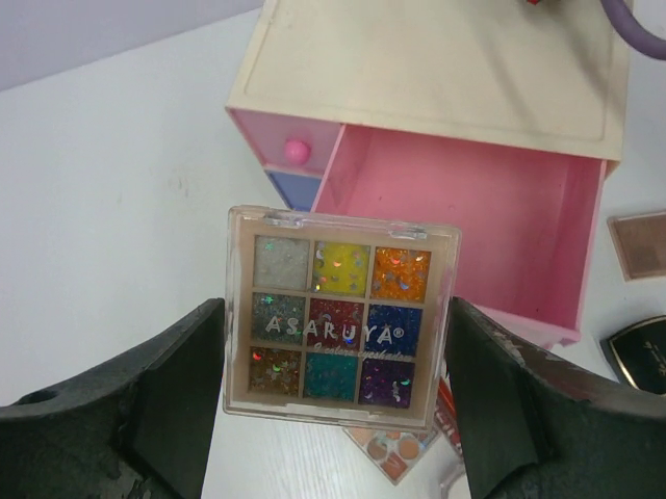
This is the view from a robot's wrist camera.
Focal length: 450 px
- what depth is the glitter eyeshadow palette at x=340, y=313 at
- 13.7 centimetres
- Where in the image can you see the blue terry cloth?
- This image doesn't seem to have a blue terry cloth in it.
